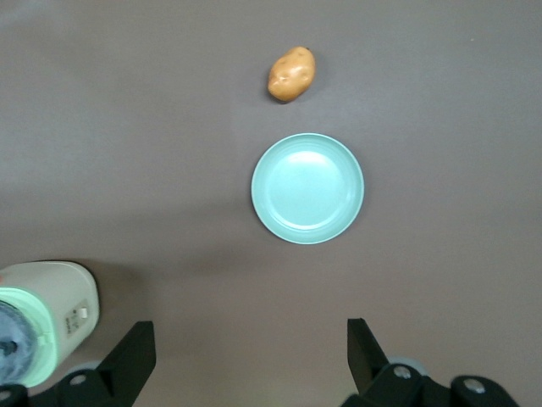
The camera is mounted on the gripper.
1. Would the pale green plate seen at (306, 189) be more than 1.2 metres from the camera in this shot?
No
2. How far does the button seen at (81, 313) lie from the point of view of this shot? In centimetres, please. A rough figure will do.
56 centimetres
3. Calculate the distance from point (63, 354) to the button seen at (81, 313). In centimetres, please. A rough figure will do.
7 centimetres
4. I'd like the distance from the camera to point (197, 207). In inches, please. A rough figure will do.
24 inches
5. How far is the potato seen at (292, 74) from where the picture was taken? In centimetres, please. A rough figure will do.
52 centimetres
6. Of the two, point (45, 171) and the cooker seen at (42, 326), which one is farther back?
Point (45, 171)
